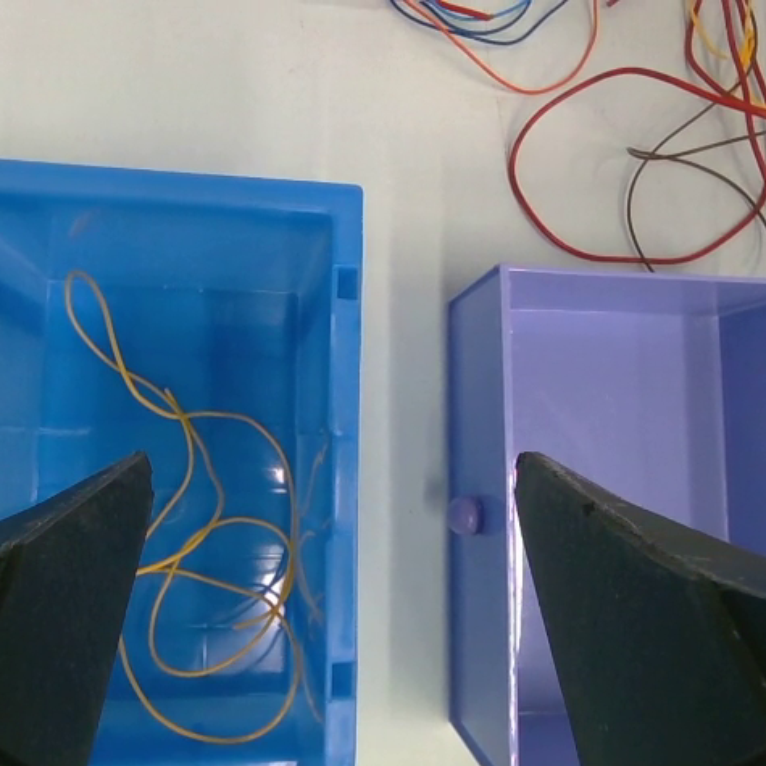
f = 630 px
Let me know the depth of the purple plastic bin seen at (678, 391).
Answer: 35.8 centimetres
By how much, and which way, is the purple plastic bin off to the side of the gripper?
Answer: right by 19.7 centimetres
